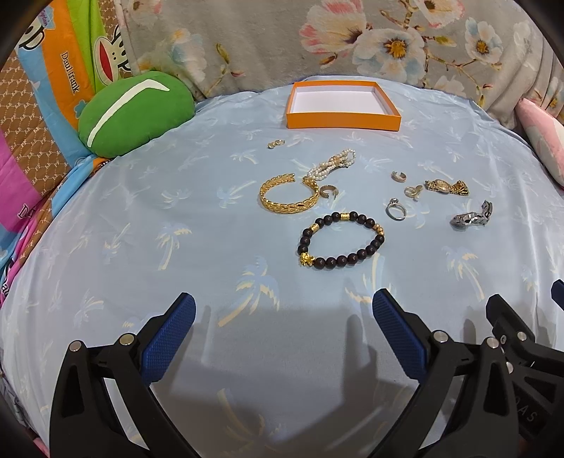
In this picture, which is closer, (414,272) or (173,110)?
(414,272)

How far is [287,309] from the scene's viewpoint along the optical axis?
0.135 m

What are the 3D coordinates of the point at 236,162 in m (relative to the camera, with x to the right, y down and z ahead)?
(-0.063, -0.091, 0.284)

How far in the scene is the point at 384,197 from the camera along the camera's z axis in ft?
0.665

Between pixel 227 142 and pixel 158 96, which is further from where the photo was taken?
pixel 158 96

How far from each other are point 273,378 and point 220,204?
0.562ft

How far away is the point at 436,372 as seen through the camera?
45 millimetres

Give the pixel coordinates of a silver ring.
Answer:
(396, 210)

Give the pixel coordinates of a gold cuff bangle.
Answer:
[287,207]

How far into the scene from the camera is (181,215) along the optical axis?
0.215m

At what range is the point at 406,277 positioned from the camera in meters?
0.138

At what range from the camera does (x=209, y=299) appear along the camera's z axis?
0.145 meters

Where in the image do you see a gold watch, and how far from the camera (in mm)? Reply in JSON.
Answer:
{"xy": [446, 186], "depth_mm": 200}

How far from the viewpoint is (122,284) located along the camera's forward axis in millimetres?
158

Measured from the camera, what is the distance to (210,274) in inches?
6.28

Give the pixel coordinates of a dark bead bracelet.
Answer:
(340, 240)

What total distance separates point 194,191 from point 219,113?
307 mm

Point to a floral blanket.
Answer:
[353, 39]

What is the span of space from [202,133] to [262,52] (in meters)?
0.303

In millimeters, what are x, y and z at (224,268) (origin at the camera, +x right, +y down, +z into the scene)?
(-44, 31, 163)

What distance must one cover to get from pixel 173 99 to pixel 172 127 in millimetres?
91

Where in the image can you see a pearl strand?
(331, 164)

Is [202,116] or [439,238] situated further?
[202,116]
